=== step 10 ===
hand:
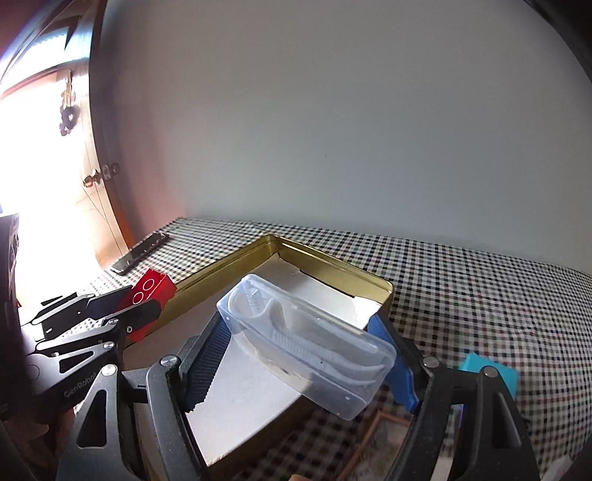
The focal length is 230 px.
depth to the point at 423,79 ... 208 mm
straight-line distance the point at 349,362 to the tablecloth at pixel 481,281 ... 292 mm
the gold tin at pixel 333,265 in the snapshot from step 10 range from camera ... 254 mm
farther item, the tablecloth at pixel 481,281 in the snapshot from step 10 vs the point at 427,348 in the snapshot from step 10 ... the tablecloth at pixel 481,281 in the snapshot from step 10
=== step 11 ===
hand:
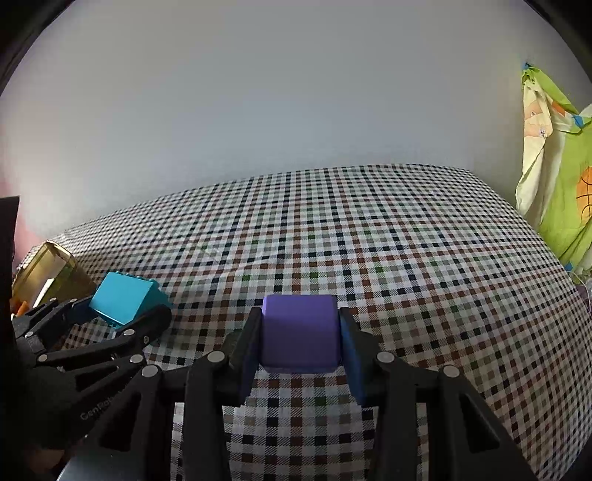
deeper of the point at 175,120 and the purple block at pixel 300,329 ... the point at 175,120
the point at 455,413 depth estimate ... 44 mm
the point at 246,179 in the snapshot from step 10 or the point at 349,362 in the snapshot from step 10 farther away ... the point at 246,179 in the snapshot from step 10
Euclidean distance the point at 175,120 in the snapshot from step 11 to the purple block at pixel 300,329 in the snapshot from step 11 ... 307 mm
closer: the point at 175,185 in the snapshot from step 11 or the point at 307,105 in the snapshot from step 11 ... the point at 307,105 in the snapshot from step 11
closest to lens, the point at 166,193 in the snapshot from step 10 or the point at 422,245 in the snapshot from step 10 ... the point at 422,245 in the snapshot from step 10
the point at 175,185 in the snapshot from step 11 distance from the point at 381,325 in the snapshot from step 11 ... 334 mm
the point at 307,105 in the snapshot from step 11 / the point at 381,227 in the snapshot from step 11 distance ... 184 mm
